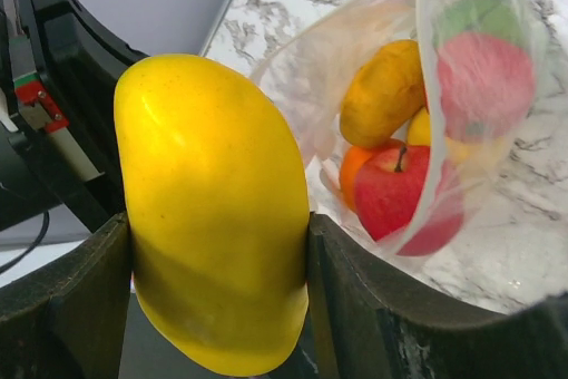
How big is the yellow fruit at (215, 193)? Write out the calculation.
Real size ≈ 9.8 cm
Edges: (199, 56), (237, 375)
Size in pixels = √((237 − 199)² + (375 − 56)²) = 321 px
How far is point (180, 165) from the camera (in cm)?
11.3
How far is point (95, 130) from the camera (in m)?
0.16
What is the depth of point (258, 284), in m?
0.12
